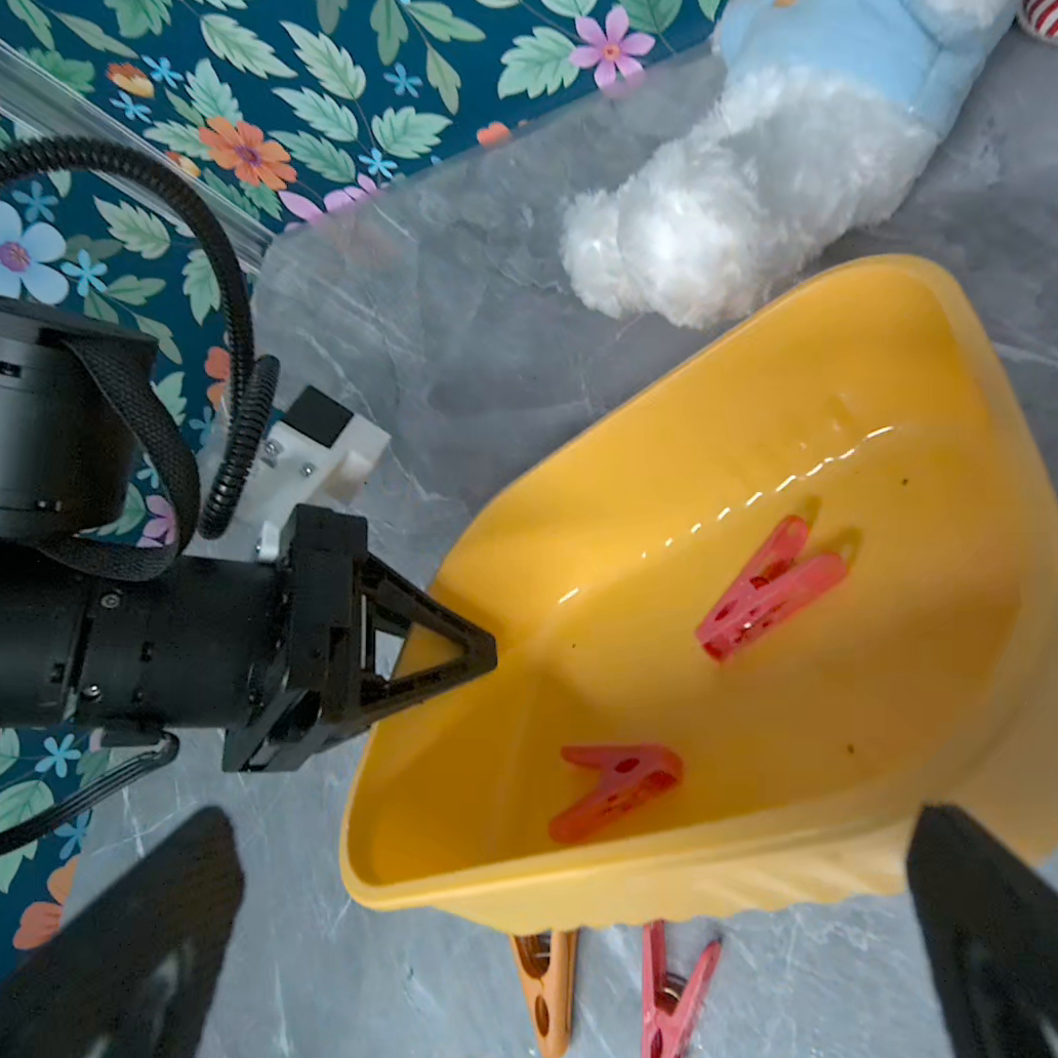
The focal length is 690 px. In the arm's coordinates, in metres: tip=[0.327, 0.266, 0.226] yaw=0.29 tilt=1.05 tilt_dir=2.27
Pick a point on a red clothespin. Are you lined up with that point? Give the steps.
Red clothespin: at (776, 588)
Spot straight below the gripper: (891, 835)
Gap right in the picture: about -0.014 m
Gap up in the picture: about 0.075 m
Picture right, in the arm's axes = (cos(yaw), sin(yaw)) = (cos(0.29), sin(0.29)) = (0.958, 0.286)
Picture up, in the arm's axes = (-sin(yaw), cos(yaw)) = (-0.286, 0.958)
Move = gap right * picture right + gap up * picture up = -0.014 * (0.958, 0.286) + 0.075 * (-0.286, 0.958) = (-0.035, 0.068) m
Goal = tip + move = (0.327, 0.266) + (-0.035, 0.068) = (0.292, 0.334) m
Length of the move = sqrt((-0.035)^2 + 0.068^2) = 0.076 m
Lined up (within 0.02 m)? 0.076 >= 0.02, so no
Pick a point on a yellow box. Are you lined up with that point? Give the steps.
Yellow box: at (783, 444)
Spot straight below the gripper: (891, 835)
Gap right in the picture: about -0.002 m
Gap up in the picture: about 0.124 m
Picture right, in the arm's axes = (cos(yaw), sin(yaw)) = (cos(0.29), sin(0.29)) = (0.958, 0.286)
Picture up, in the arm's axes = (-sin(yaw), cos(yaw)) = (-0.286, 0.958)
Move = gap right * picture right + gap up * picture up = -0.002 * (0.958, 0.286) + 0.124 * (-0.286, 0.958) = (-0.037, 0.118) m
Goal = tip + move = (0.327, 0.266) + (-0.037, 0.118) = (0.290, 0.384) m
Length of the move = sqrt((-0.037)^2 + 0.118^2) = 0.124 m
Lined up (within 0.02 m)? 0.124 >= 0.02, so no
